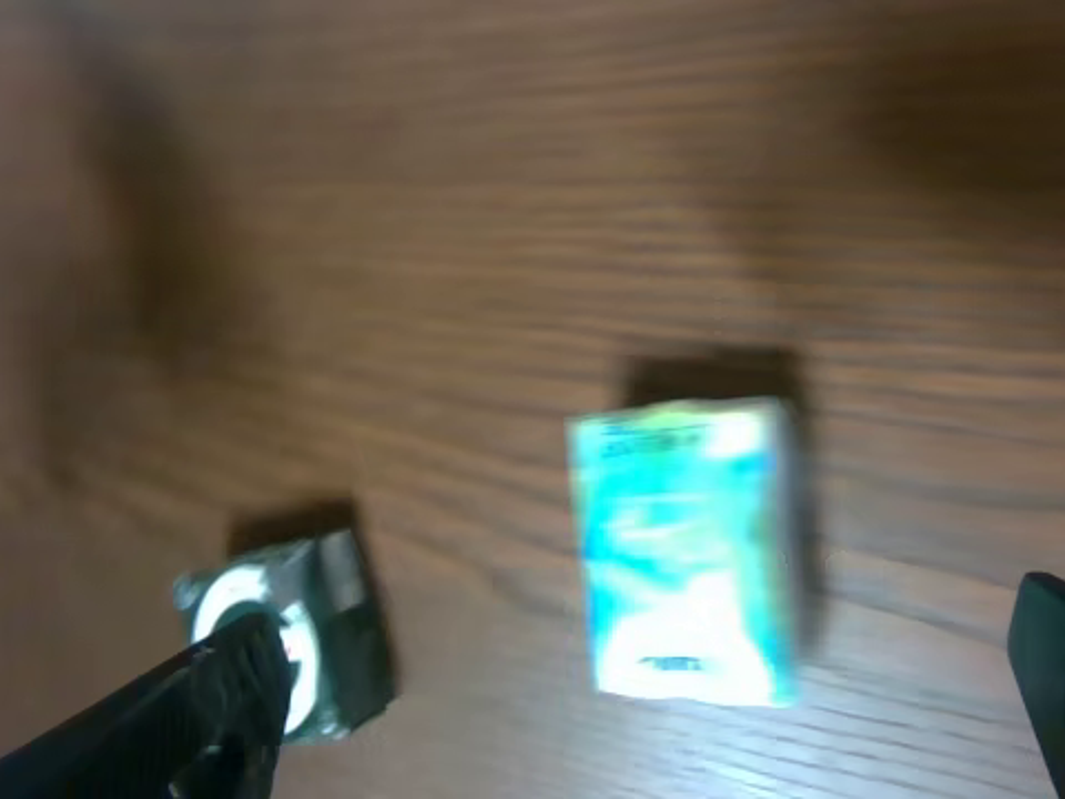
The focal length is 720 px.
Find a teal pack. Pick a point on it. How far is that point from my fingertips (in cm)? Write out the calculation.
Where the fingertips would meet: pixel (626, 661), depth ≈ 9.5 cm
Teal pack: pixel (684, 551), depth ≈ 17.0 cm
Forward = object depth - fingertip depth = 17.0 - 9.5 = 7.5 cm
Right of the fingertips ≈ 1.4 cm
Down from the fingertips ≈ 0.2 cm
Straight-line distance = √(forward² + right² + down²) = √(7.5² + 1.4² + 0.2²) = 7.6 cm
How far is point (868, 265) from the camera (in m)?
0.184
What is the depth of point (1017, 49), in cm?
17.0
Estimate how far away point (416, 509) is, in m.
0.239
